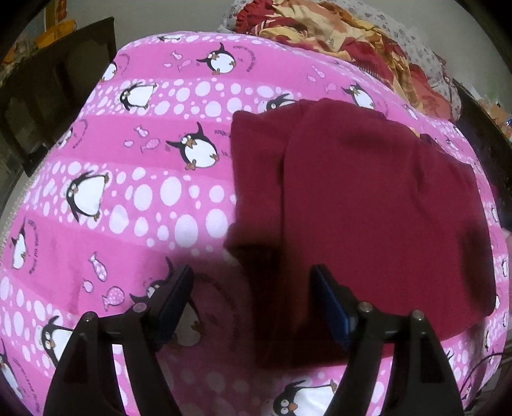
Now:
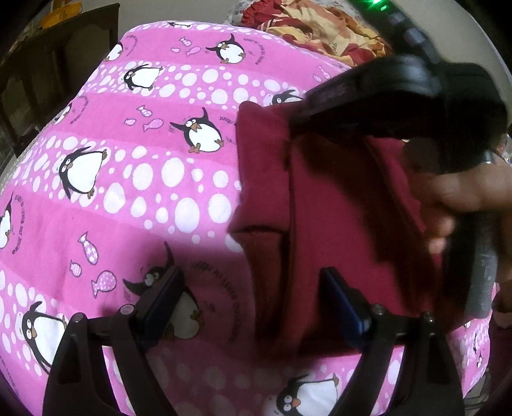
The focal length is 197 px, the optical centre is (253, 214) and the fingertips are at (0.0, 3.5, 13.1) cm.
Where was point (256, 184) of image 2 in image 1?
[249, 197]
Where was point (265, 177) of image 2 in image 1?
[256, 192]
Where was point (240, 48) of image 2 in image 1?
[231, 57]
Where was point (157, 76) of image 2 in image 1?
[152, 94]
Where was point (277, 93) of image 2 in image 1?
[271, 99]
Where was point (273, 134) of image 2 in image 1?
[265, 144]
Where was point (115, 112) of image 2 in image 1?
[113, 134]
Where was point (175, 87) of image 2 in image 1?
[170, 103]
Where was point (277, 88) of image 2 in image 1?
[270, 94]
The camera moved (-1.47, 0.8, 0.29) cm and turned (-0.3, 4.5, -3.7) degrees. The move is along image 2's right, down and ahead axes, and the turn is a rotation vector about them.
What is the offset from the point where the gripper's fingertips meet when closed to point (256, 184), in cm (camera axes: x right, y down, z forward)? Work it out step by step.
Same point in image 1: (249, 197)
Lens distortion: small
Without the rotation = (249, 197) rotated by (0.3, -4.5, 3.7) degrees = (235, 195)
Parallax in x = 235 − 256 = -21 px
Pixels from centre = 235 − 253 = -18 px
Depth = (focal length × move right − pixels from centre × move ahead) / parallax = (197 × (-1.47) − (-18) × 0.29) / (-21) = (-289.59 − (-5.22)) / (-21) = -284.37 / (-21) = 13.5 cm
Right of the camera = (x − centre x) × depth / focal length = (256 − 253) × 13.5 / 197 = 0.2 cm
Down from the camera = (y − centre y) × depth / focal length = (184 − 214) × 13.5 / 197 = -2.1 cm
Offset = (right, down, depth) − fingertips = (0.2, -2.1, 13.5) − (0.0, 3.5, 13.1) = (0.2, -5.6, 0.4) cm
Between the fingers? no
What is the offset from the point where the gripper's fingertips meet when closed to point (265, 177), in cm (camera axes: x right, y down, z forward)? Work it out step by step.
Same point in image 1: (256, 192)
Lens distortion: small
Without the rotation = (256, 192) rotated by (0.3, -4.5, 3.7) degrees = (242, 191)
Parallax in x = 242 − 265 = -23 px
Pixels from centre = 242 − 253 = -11 px
Depth = (focal length × move right − pixels from centre × move ahead) / parallax = (197 × (-1.47) − (-11) × 0.29) / (-23) = (-289.59 − (-3.19)) / (-23) = -286.4 / (-23) = 12.5 cm
Right of the camera = (x − centre x) × depth / focal length = (265 − 253) × 12.5 / 197 = 0.8 cm
Down from the camera = (y − centre y) × depth / focal length = (177 − 214) × 12.5 / 197 = -2.3 cm
Offset = (right, down, depth) − fingertips = (0.8, -2.3, 12.5) − (0.0, 3.5, 13.1) = (0.8, -5.8, -0.6) cm
Between the fingers? no
